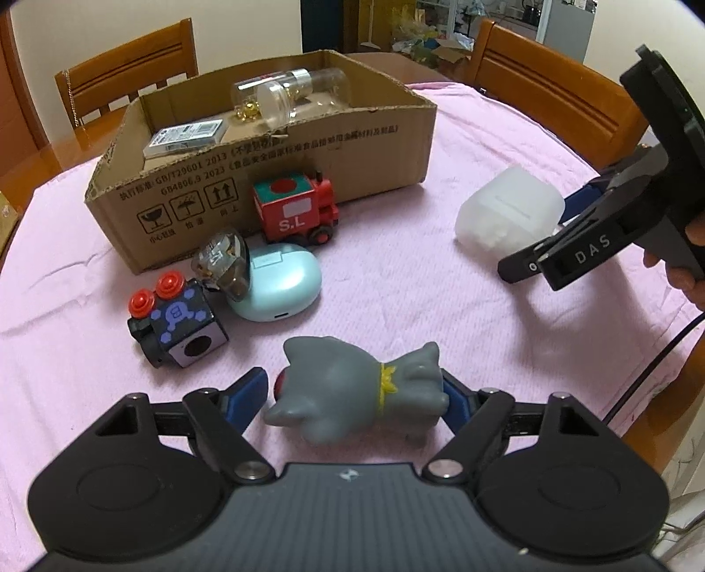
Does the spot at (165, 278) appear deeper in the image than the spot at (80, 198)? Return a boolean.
False

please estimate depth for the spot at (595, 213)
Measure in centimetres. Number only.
13.8

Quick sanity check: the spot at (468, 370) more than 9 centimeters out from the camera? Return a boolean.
True

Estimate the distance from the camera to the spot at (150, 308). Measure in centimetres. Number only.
16.5

